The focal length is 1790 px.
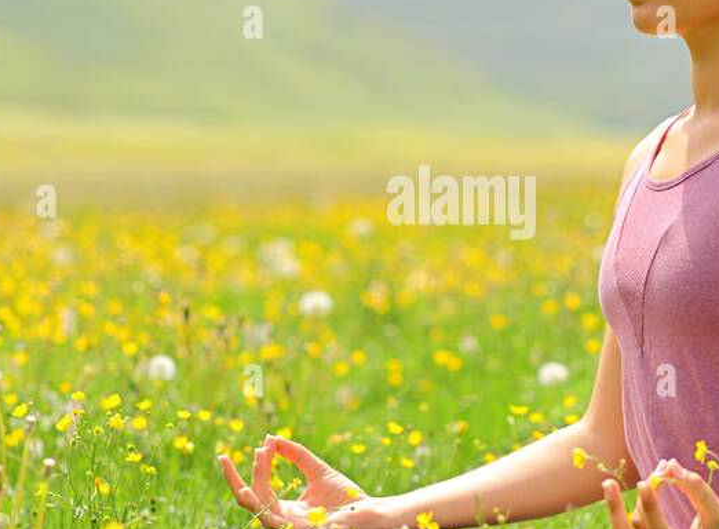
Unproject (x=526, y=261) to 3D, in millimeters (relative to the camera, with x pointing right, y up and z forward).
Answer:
(1122, 23, 11963)

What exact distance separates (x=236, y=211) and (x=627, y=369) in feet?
48.8

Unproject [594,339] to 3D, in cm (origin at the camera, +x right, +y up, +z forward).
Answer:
(119, -38, 906)

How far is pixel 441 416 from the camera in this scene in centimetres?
733

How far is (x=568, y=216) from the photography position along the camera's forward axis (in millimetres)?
16325

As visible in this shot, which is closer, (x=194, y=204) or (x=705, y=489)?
(x=705, y=489)

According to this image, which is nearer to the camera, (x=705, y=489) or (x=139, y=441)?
(x=705, y=489)

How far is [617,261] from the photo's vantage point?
425 cm

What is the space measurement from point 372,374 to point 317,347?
1.06 feet

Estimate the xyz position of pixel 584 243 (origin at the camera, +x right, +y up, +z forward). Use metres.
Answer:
(1.66, 0.16, 13.13)

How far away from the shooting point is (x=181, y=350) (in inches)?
295

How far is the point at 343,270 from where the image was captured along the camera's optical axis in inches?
460

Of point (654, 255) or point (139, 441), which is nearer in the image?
point (654, 255)

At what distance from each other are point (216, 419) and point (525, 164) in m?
54.5

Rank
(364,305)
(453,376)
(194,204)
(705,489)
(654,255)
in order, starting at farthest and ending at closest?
(194,204)
(364,305)
(453,376)
(654,255)
(705,489)

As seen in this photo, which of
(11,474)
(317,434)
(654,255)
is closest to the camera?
(654,255)

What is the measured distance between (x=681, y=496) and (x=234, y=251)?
8548mm

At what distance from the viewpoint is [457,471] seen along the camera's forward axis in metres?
6.32

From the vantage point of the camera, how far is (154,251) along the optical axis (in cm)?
1212

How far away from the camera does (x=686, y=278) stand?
400 centimetres

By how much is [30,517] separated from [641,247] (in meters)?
1.90

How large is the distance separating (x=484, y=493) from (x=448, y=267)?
709 cm

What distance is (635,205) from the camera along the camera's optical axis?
14.2 ft
